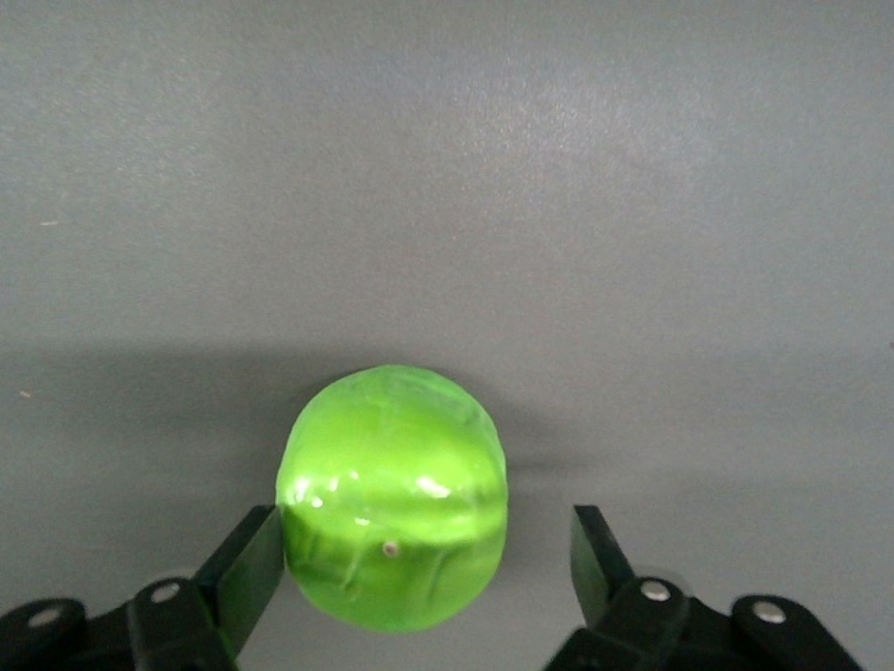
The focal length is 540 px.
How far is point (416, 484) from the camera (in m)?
0.140
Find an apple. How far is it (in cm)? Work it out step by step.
Position in the image: (391, 489)
Opposite edges: (275, 498), (509, 498)
Apparent span = 509 - 275 = 234 px
Real span: about 6.6 cm
Depth = focal length * real span / apparent span = 540 * 6.6 / 234 = 15.2 cm
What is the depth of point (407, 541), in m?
0.139
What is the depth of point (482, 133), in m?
0.196
